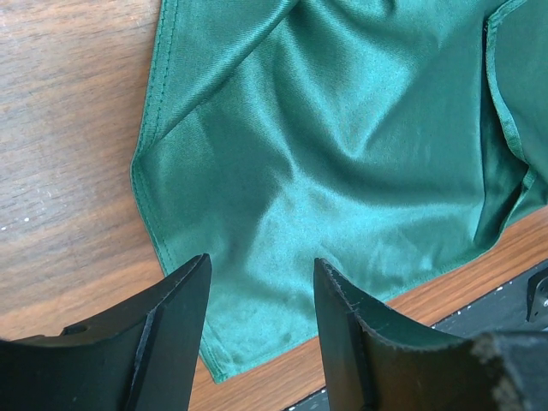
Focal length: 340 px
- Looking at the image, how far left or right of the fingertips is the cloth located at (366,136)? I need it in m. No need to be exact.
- right by 0.06 m
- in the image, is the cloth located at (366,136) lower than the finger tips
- no
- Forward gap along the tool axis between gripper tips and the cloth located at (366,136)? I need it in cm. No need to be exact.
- 9 cm
